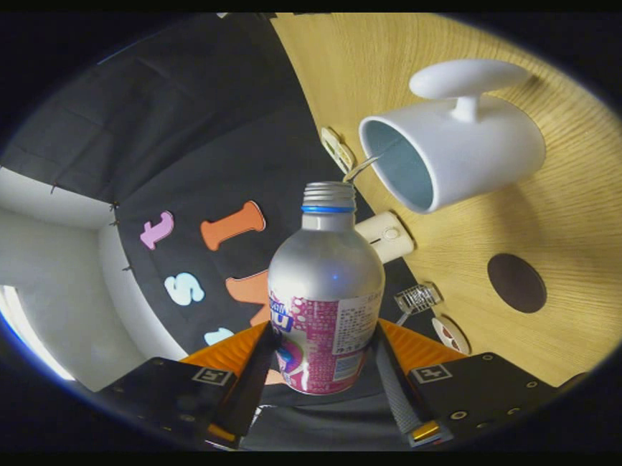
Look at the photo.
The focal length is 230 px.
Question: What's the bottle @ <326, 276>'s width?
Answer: Approximately 6 cm

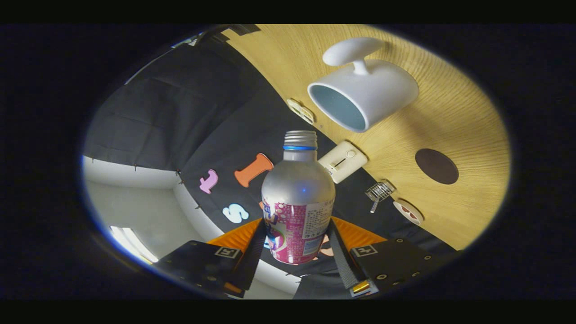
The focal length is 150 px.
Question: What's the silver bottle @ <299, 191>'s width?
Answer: Approximately 6 cm

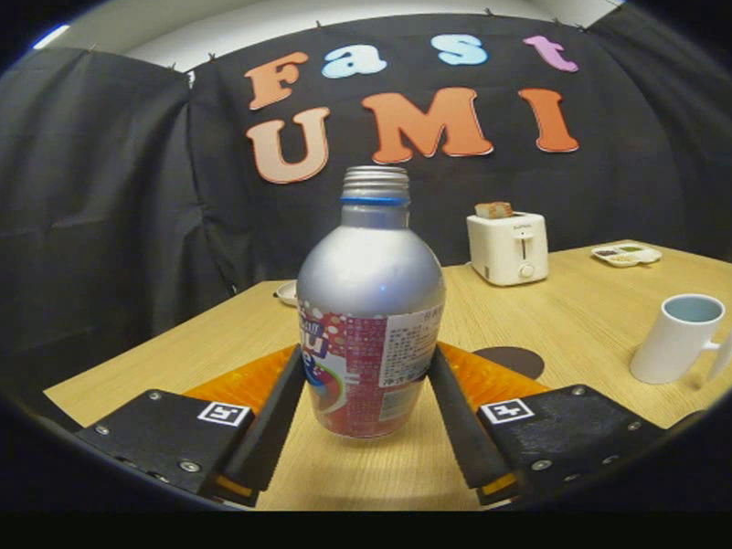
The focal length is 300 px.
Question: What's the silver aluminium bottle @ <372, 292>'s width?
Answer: Approximately 6 cm

